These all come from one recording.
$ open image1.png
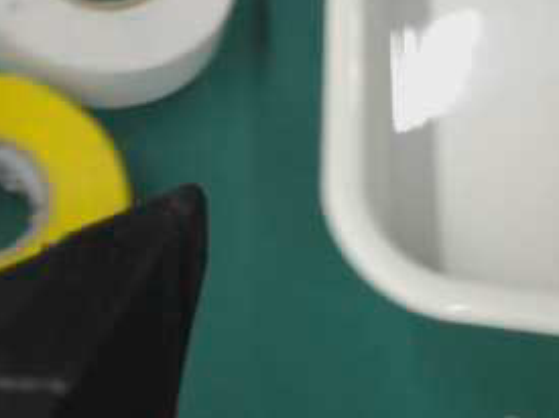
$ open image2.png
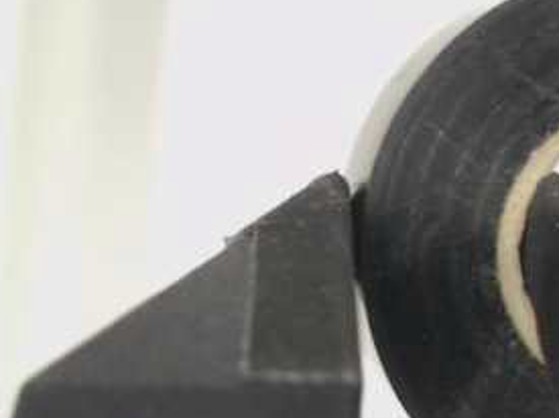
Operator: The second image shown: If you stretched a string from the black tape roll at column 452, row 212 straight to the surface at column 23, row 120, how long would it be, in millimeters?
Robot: 73 millimetres
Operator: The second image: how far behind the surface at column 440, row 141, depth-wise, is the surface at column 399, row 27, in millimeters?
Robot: 92 millimetres
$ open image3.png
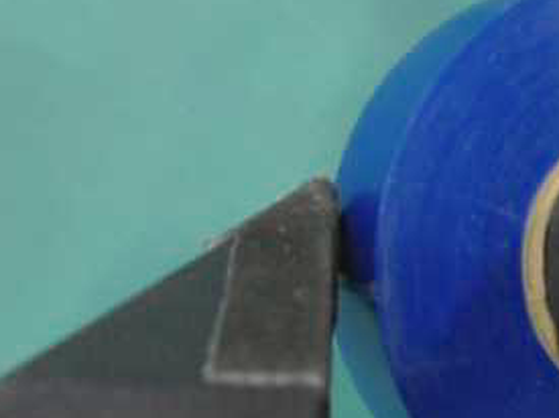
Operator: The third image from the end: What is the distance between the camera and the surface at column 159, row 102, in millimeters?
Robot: 370 millimetres
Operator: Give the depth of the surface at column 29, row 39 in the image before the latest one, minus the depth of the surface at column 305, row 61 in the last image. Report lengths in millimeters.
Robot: -50 millimetres
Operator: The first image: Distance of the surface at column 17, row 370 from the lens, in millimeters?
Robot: 90 millimetres
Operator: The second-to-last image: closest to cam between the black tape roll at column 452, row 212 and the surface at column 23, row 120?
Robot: The black tape roll at column 452, row 212
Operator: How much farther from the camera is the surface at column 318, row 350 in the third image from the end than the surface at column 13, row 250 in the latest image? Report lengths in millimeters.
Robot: 120 millimetres
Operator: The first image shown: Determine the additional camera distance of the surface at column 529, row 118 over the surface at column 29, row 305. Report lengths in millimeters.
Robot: 286 millimetres
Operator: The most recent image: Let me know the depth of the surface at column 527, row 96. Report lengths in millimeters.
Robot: 157 millimetres
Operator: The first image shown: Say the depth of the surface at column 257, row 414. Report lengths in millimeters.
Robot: 332 millimetres
